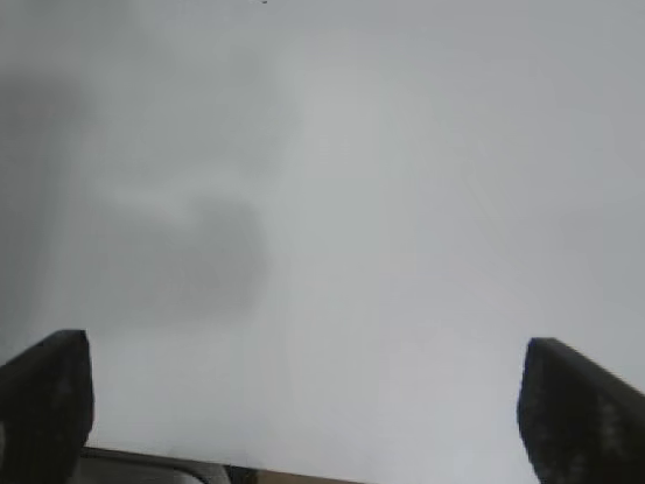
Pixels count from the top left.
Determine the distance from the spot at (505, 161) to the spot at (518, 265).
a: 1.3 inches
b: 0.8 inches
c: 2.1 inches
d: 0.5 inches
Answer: c
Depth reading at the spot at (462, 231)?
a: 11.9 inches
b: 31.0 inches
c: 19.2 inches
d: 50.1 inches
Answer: a
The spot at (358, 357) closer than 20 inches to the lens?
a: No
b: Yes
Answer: b
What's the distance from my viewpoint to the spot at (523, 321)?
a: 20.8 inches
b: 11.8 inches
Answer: b
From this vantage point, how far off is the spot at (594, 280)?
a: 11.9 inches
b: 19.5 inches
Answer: a
